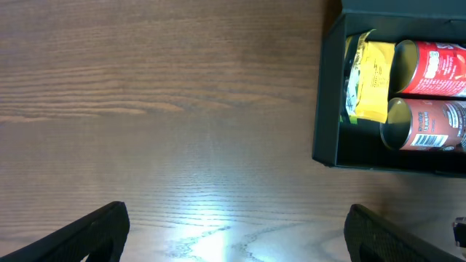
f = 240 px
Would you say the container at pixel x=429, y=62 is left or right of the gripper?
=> right
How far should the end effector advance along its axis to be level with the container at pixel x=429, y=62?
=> 21.4 cm
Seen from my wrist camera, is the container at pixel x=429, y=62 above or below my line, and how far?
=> 2.4 cm up
